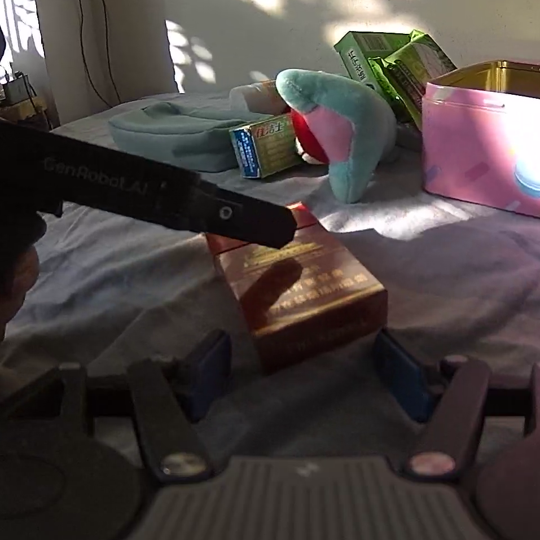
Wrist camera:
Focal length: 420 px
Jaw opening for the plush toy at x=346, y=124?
Best guess: 6.2 cm.

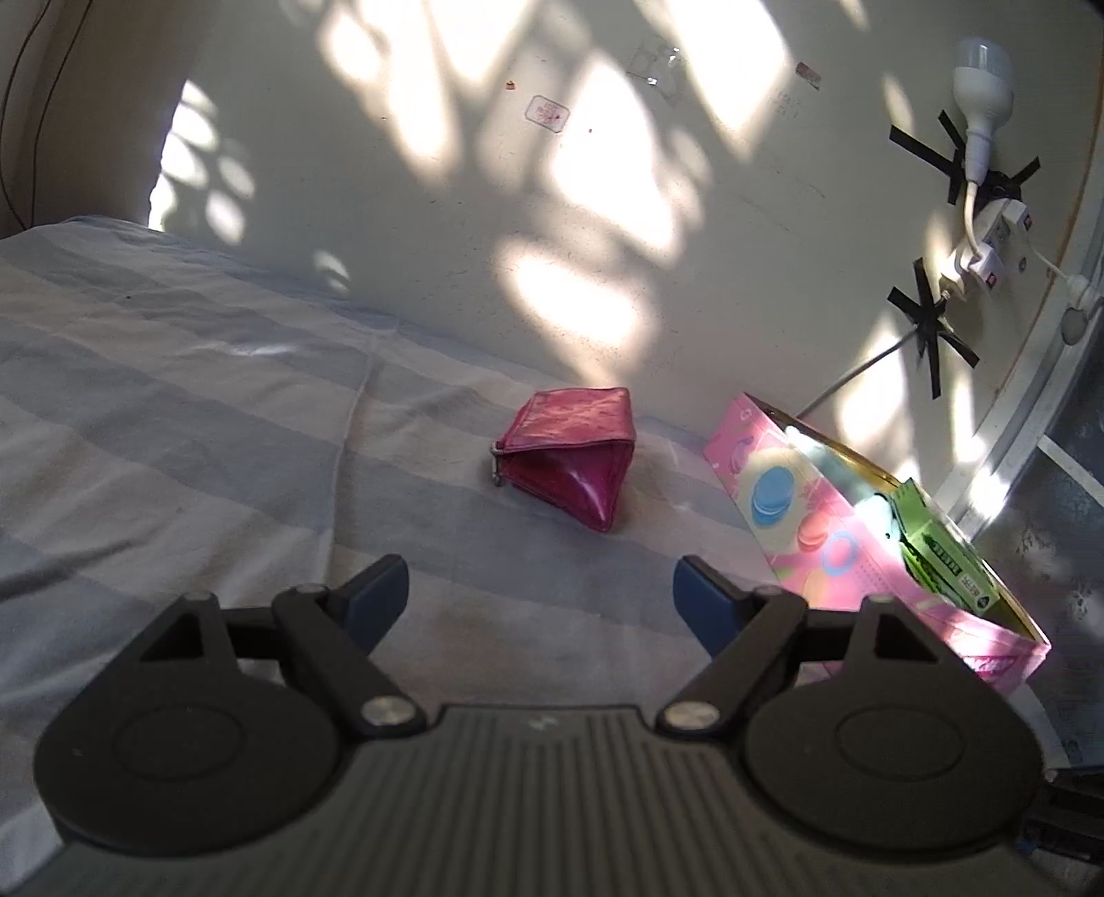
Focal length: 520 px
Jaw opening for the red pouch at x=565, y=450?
Best guess: 6.6 cm.

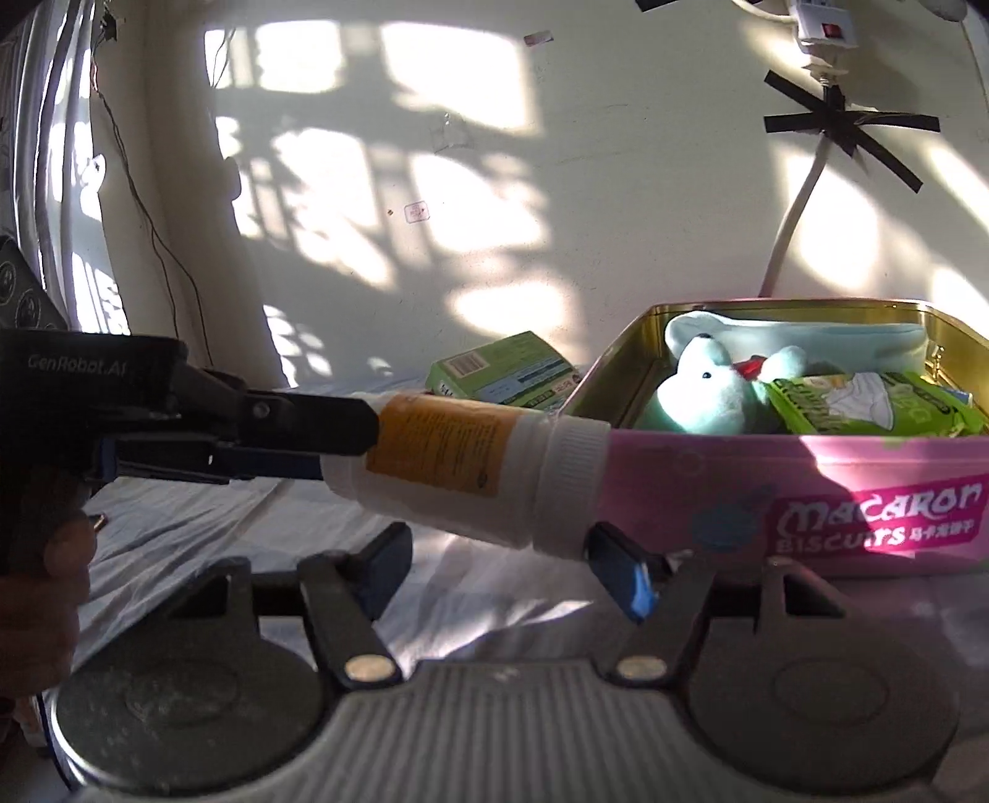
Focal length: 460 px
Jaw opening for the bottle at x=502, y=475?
Best guess: 4.3 cm.

